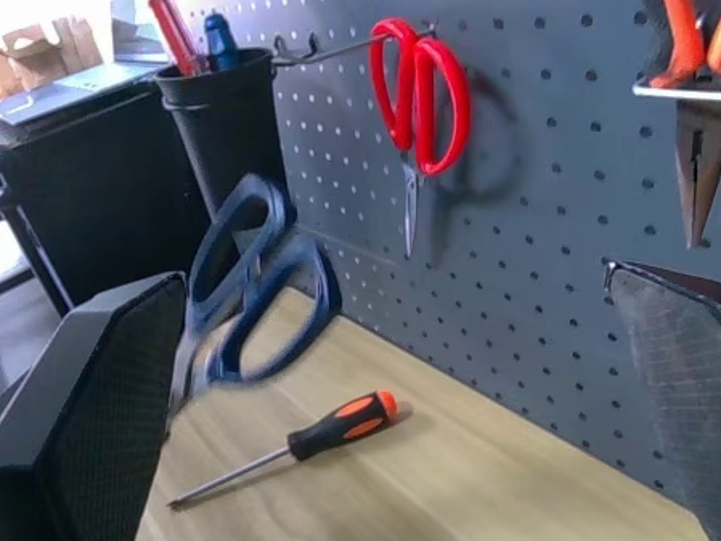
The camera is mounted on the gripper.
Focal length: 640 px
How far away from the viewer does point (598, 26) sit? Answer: ~26.0 centimeters
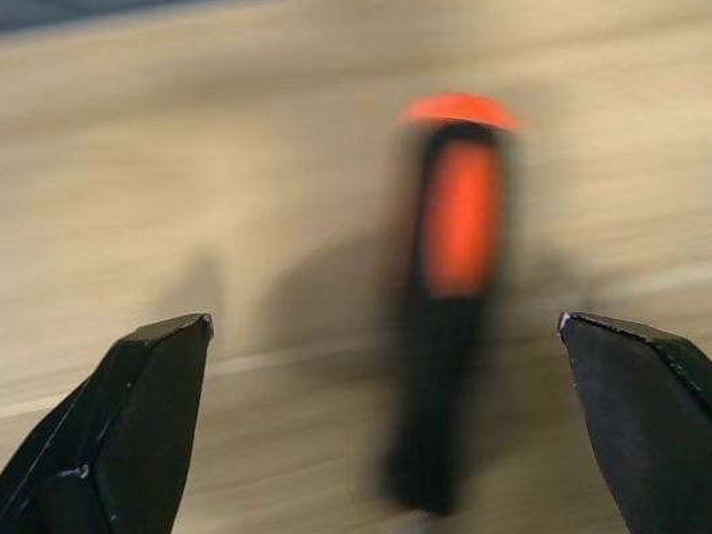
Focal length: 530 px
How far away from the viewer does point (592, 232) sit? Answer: ~12.9 centimeters
